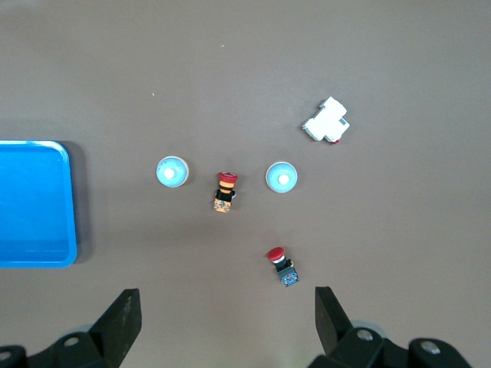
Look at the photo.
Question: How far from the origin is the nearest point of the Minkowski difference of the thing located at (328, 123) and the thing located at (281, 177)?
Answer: about 3 inches

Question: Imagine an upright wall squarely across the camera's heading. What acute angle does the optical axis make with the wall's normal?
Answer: about 81°

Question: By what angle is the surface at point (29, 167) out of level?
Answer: about 1°

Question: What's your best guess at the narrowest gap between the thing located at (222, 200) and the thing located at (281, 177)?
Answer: about 2 inches

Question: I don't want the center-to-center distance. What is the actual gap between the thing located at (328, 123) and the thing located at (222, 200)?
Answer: about 6 inches

